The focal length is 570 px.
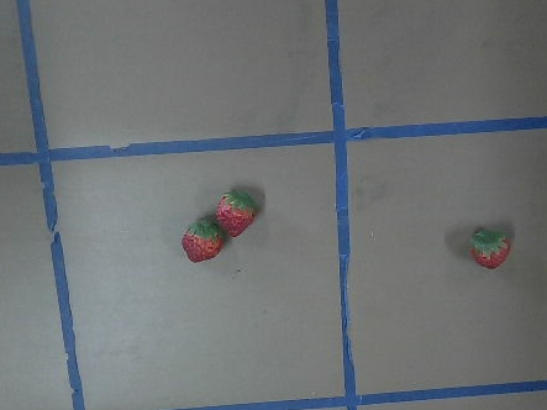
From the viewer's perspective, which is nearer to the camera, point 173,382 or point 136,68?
point 136,68

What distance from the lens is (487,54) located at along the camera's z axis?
0.470 metres

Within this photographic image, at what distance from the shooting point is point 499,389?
1.664 feet

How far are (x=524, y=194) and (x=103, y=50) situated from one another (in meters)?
0.371

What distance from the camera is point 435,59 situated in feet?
1.548

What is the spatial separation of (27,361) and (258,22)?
352 mm

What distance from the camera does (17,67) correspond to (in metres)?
0.479

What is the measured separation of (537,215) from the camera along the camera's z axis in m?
0.487

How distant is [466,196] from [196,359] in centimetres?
27.6

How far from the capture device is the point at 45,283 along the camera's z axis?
50.1 centimetres

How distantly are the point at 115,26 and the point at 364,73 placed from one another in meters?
0.204

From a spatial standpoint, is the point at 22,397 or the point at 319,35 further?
the point at 22,397

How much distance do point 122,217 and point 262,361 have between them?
0.175m

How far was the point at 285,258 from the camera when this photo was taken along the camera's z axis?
19.53 inches

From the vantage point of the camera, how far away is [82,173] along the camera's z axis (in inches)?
19.26

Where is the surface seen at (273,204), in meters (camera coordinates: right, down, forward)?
(0.000, 0.000, 0.490)

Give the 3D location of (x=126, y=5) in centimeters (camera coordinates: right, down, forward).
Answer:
(-11.6, -15.8, 47.1)

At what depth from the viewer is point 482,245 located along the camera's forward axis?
0.467 meters

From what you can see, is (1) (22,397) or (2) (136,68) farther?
(1) (22,397)

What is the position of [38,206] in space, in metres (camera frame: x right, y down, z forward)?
(-0.196, 0.002, 0.493)

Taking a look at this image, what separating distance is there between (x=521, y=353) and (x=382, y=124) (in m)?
0.245
